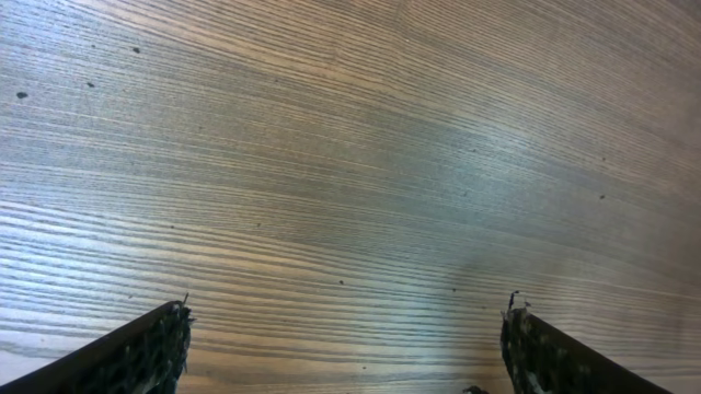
1. Farther one, the point at [58, 123] or the point at [370, 245]?
The point at [370, 245], it's more distant.
2. I'd like the distance from the camera to the point at [193, 211].
The camera is 25.3 cm from the point at [193, 211].
3. Quick one: depth of the point at [416, 141]?
Around 28.2 cm.
4. In this picture, how far from the camera is the point at [272, 147]?
Maybe 25.2 cm.
5. Range to the point at [292, 265]?
29.1 cm.
